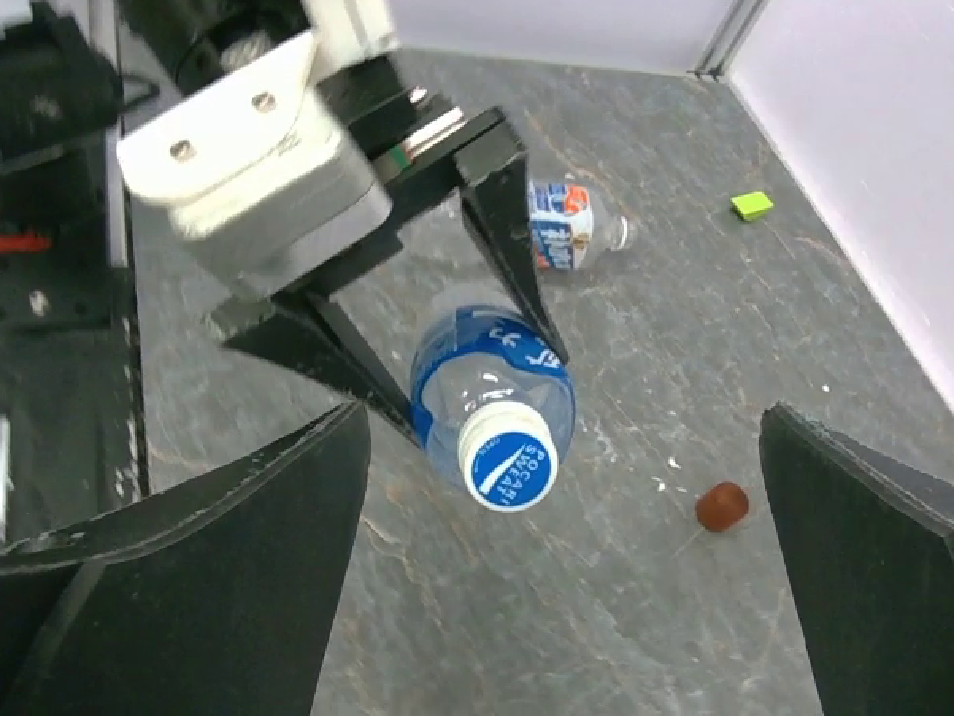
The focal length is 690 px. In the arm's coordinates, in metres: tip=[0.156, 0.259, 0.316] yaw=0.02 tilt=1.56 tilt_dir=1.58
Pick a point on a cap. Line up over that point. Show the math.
Cap: at (507, 448)
Where the gripper would land: (373, 691)
Gap right in the image ~ 0.002 m
Gap up in the image ~ 0.023 m
Image right, in the arm's axes = (cos(yaw), sin(yaw)) = (cos(0.02), sin(0.02)) = (1.000, 0.020)
Image up, in the arm's axes = (-sin(yaw), cos(yaw)) = (-0.020, 1.000)
Move = gap right * image right + gap up * image up = 0.002 * (1.000, 0.020) + 0.023 * (-0.020, 1.000) = (0.002, 0.023) m
New position = tip + move = (0.156, 0.259) + (0.002, 0.023) = (0.158, 0.282) m
Length of the move = sqrt(0.002**2 + 0.023**2) = 0.023 m
Lined up before the move (within 0.02 m)? 0.023 >= 0.02, so no
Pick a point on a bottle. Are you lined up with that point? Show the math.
Bottle: at (492, 392)
Where the gripper would land: (373, 691)
Gap right in the image ~ 0.001 m
Gap up in the image ~ 0.054 m
Image right, in the arm's axes = (cos(yaw), sin(yaw)) = (cos(0.02), sin(0.02)) = (1.000, 0.020)
Image up, in the arm's axes = (-sin(yaw), cos(yaw)) = (-0.020, 1.000)
Move = gap right * image right + gap up * image up = 0.001 * (1.000, 0.020) + 0.054 * (-0.020, 1.000) = (0.000, 0.054) m
New position = tip + move = (0.156, 0.259) + (0.000, 0.054) = (0.156, 0.313) m
Length of the move = sqrt(0.000**2 + 0.054**2) = 0.054 m
Lined up (within 0.02 m)? 0.054 >= 0.02, so no
